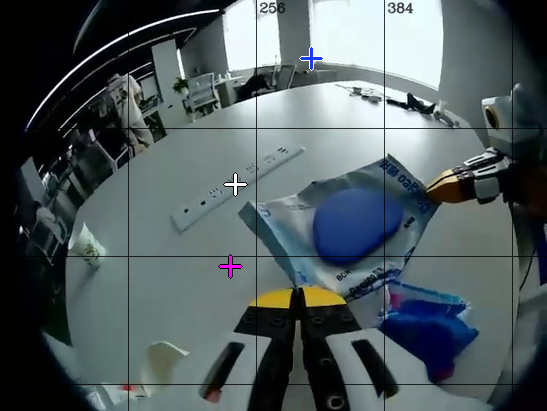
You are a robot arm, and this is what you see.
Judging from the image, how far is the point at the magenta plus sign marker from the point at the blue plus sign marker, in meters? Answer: Roughly 2.834 m.
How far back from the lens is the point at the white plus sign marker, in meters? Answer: Depth: 0.307 m.
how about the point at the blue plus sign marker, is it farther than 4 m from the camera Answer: no
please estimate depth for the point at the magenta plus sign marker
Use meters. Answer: Its depth is about 0.205 m.
